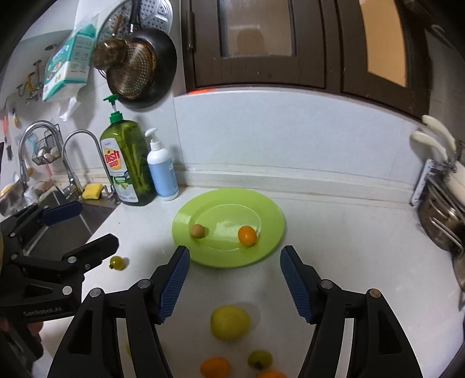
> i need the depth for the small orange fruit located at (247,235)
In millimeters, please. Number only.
300
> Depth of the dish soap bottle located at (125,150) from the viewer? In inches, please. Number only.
13.5
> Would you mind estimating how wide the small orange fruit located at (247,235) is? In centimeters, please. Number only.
3.2
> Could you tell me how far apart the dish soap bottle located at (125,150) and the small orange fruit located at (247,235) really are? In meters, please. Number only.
0.325
